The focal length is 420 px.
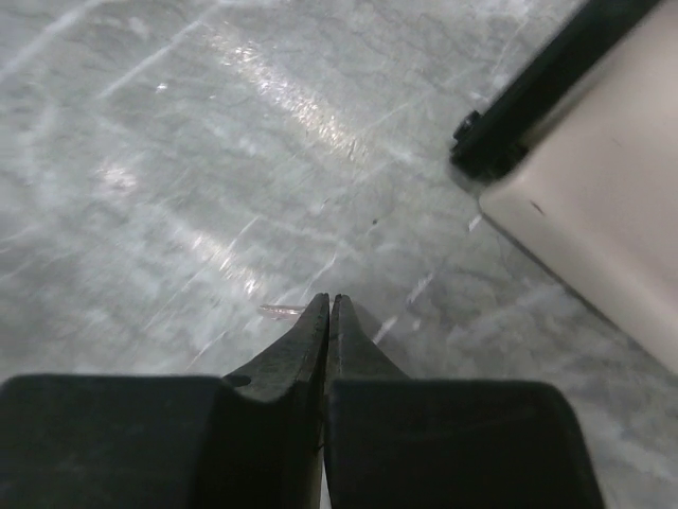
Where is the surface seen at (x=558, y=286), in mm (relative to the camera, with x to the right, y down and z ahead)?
(81, 13, 159)

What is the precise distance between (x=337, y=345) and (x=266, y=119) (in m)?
0.097

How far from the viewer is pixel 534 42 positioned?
15.1 centimetres

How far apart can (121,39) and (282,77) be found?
0.207ft

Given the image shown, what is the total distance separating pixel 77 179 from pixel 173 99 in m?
0.049

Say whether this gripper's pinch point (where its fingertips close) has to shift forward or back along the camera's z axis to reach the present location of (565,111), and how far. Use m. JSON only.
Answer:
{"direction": "back", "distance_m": 0.021}

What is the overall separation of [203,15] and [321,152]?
6.7 centimetres

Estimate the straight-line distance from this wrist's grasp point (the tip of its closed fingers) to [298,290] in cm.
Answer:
1.9

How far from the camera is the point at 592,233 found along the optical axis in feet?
0.423

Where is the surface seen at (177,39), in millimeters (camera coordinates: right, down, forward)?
(-64, -80, 155)

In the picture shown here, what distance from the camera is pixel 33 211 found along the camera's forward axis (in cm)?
16.3

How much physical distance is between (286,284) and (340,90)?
76 millimetres

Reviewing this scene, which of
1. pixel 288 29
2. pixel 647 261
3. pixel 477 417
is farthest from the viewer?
pixel 288 29

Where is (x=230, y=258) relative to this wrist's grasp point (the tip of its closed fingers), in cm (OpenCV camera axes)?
(-4.0, -1.6, 1.3)

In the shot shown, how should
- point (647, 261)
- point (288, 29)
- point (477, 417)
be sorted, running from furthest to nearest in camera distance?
point (288, 29), point (647, 261), point (477, 417)

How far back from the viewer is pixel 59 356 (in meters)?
0.168

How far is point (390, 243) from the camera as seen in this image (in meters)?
0.159

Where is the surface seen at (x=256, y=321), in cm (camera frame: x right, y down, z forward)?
(-3.5, 2.7, 16.4)

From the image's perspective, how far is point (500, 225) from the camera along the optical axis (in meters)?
0.149

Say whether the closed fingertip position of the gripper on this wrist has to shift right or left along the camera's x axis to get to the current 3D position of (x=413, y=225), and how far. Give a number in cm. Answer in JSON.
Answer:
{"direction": "right", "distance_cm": 3.1}

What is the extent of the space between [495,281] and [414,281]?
3.1 cm

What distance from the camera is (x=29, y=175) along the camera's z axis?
0.530 ft

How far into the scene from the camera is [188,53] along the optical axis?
15.5 cm

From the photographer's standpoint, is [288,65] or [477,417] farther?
[288,65]

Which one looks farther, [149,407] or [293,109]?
[293,109]

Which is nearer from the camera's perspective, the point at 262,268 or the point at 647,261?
the point at 647,261

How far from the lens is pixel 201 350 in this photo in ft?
0.543
